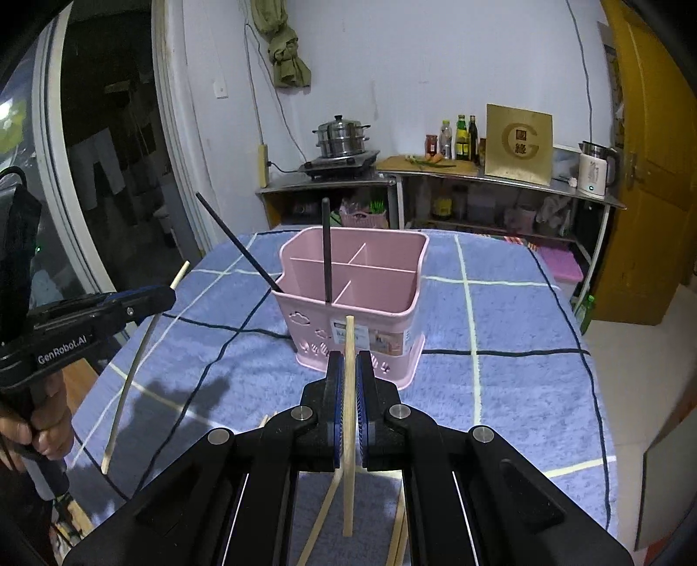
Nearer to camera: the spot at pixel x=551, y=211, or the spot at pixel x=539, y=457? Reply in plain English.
The spot at pixel x=539, y=457 is closest.

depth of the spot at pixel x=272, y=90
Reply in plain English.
That's 118.1cm.

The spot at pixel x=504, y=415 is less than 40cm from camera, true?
yes

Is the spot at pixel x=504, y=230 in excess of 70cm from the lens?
yes

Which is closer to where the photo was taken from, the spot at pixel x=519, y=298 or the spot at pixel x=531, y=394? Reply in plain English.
The spot at pixel x=531, y=394 is in front.

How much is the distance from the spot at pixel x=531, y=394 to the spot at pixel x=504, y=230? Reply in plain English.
The distance is about 128.0cm.

